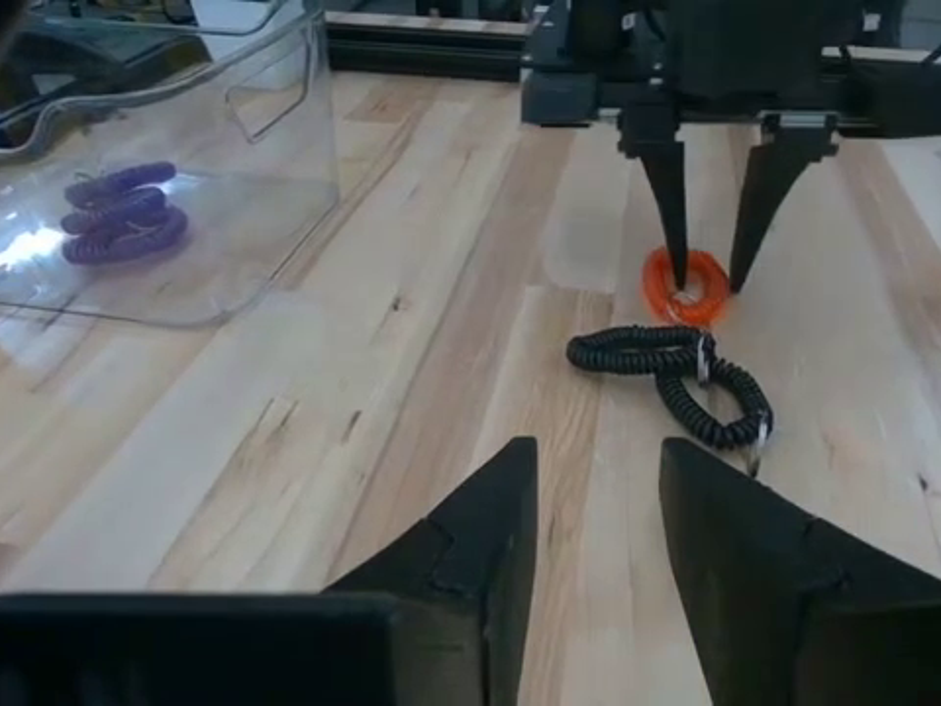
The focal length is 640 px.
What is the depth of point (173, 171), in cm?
27.5
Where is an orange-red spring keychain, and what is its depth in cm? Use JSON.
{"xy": [683, 310], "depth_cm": 30.6}
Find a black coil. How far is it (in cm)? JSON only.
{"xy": [630, 350], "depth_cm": 27.8}
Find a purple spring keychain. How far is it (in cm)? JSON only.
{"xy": [130, 226], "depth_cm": 33.6}
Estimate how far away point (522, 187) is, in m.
0.412
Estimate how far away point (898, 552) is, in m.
0.216
